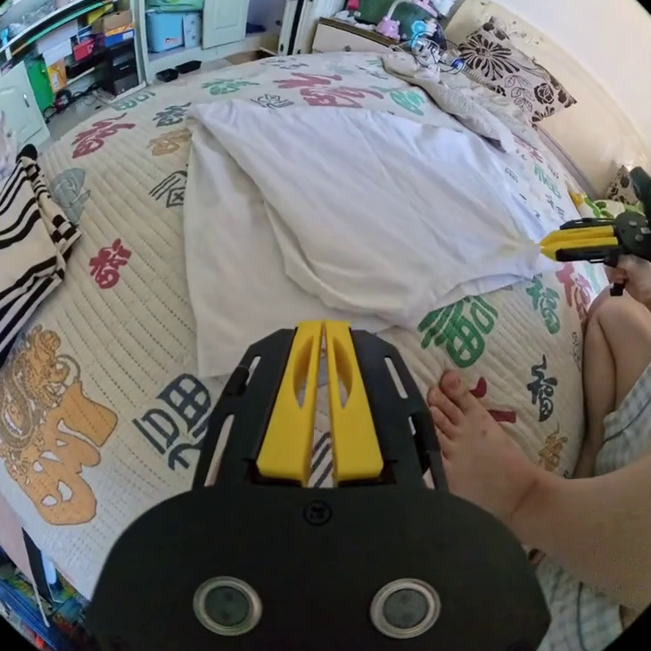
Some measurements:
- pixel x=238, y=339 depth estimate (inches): 7.8
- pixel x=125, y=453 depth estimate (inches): 5.7
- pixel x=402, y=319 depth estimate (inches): 9.4
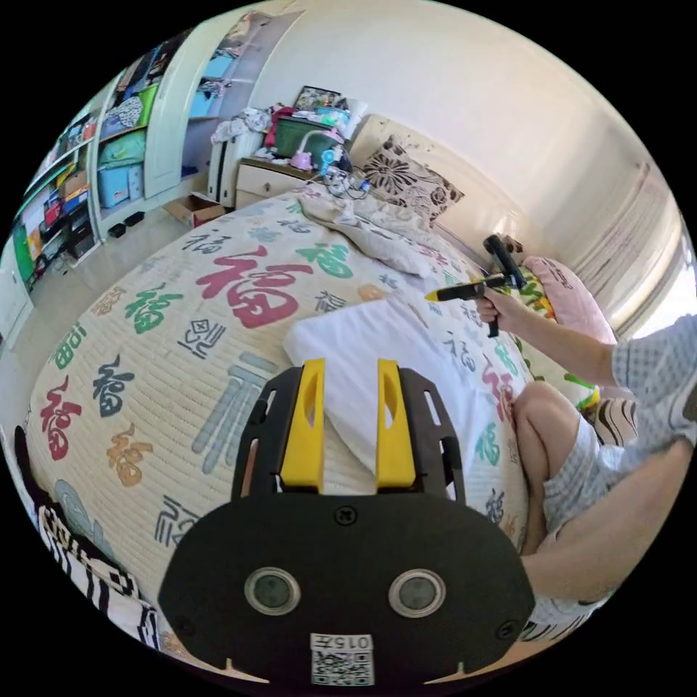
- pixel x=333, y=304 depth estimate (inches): 16.0
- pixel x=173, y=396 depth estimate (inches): 7.7
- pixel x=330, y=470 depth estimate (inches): 9.2
